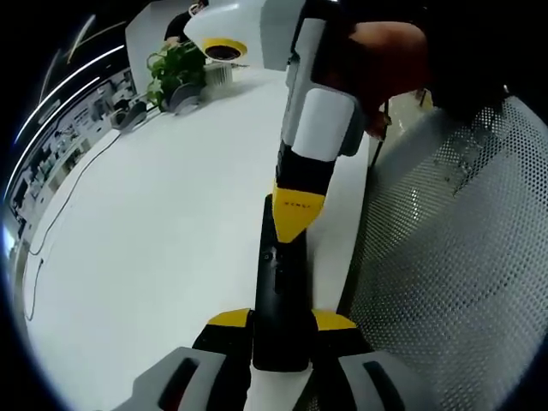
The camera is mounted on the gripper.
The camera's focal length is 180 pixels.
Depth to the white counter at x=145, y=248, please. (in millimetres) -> Around 155 mm.
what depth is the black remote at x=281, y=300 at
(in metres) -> Maybe 0.109 m.
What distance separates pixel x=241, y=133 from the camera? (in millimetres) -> The depth is 280 mm.
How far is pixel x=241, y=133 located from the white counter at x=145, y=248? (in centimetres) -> The distance is about 23.4 cm.
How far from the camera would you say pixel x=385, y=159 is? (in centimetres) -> The camera is 20.1 cm from pixel x=385, y=159.
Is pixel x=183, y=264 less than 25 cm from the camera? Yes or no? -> Yes.
